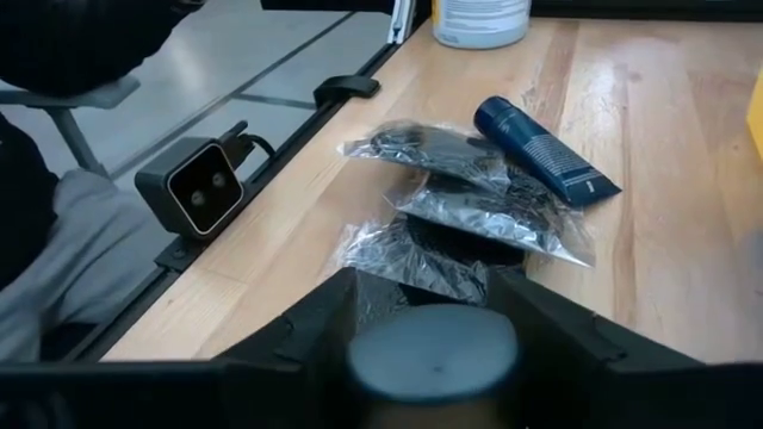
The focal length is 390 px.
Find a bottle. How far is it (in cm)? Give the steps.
Position in the image: (475, 24)
Endpoints: (433, 24), (528, 24)
Apparent size = 528 - 433 = 95 px
Real size: about 10.2 cm
Distance from the camera = focal length * real size / apparent size = 390 * 10.2 / 95 = 41.9 cm
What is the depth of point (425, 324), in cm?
7.9
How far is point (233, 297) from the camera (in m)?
0.206
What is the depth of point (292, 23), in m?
3.234
